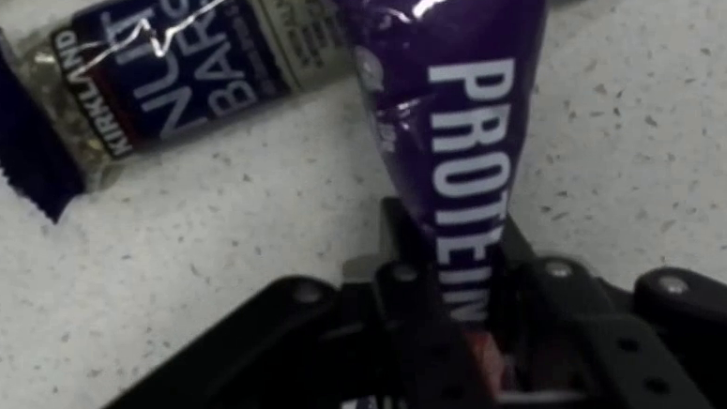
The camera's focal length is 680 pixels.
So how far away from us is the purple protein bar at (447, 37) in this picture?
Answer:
4.6 inches.
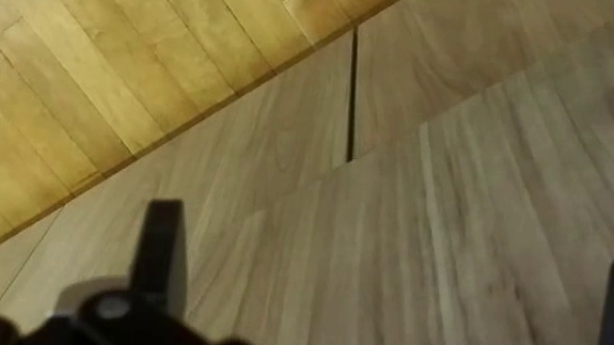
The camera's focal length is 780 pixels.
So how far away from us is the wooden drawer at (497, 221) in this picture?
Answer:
15.2 inches.
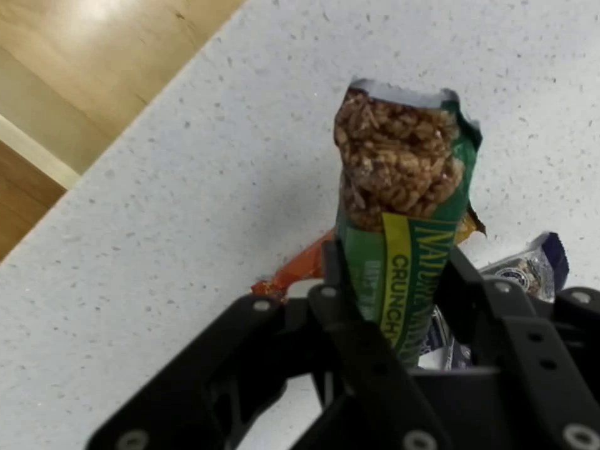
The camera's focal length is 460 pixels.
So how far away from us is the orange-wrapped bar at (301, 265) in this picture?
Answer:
9.2 inches.
